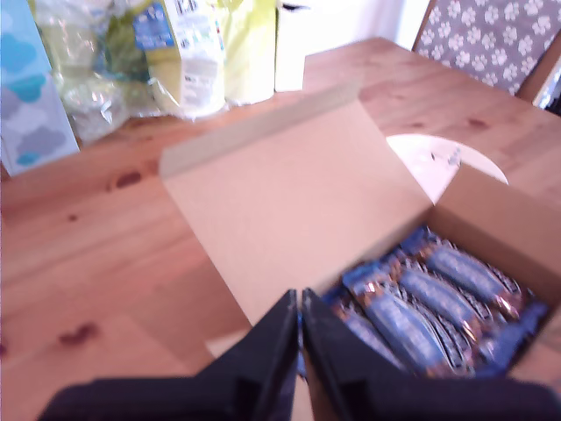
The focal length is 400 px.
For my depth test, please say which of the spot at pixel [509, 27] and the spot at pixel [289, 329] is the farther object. the spot at pixel [509, 27]
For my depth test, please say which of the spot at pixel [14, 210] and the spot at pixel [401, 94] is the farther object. the spot at pixel [401, 94]
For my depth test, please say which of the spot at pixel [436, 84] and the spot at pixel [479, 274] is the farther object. the spot at pixel [436, 84]
